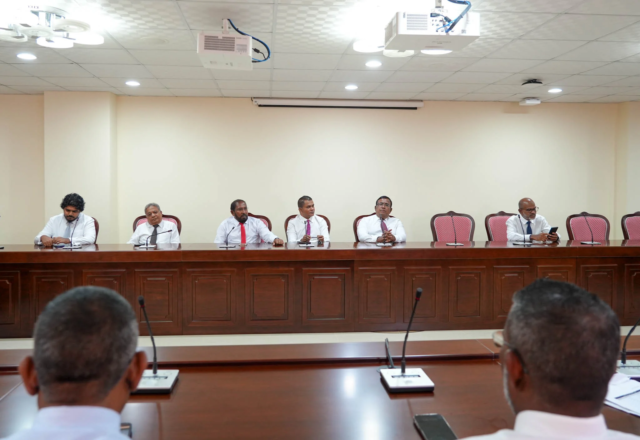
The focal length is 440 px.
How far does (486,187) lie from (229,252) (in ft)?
15.0

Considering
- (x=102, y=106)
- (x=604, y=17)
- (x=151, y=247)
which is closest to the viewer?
(x=604, y=17)

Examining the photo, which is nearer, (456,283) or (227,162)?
(456,283)

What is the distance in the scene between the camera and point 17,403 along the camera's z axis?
51.0 inches

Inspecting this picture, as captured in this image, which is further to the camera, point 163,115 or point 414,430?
point 163,115

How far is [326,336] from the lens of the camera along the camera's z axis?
401 cm

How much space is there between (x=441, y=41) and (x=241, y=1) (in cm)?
147

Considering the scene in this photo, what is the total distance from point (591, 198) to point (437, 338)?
4665 mm

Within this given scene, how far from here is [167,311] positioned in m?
3.96

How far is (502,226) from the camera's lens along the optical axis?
576 centimetres

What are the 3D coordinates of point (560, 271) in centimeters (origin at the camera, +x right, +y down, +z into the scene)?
(233, 50, 425)

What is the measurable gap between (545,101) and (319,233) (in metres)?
4.25

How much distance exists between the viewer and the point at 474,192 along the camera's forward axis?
270 inches

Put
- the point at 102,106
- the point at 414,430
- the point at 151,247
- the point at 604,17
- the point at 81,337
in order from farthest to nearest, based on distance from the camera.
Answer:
the point at 102,106, the point at 151,247, the point at 604,17, the point at 414,430, the point at 81,337

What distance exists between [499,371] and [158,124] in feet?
19.5

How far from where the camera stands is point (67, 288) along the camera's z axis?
12.8 ft

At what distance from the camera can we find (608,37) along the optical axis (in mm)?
3895

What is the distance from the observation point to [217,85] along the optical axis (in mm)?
5629

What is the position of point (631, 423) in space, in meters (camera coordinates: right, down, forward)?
(0.86, 0.56, 1.21)

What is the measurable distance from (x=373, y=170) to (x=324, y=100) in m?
1.28

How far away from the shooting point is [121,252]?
385 centimetres

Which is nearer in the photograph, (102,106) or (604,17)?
(604,17)

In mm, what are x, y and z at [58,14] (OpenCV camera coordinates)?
(-2023, -1591, 3389)
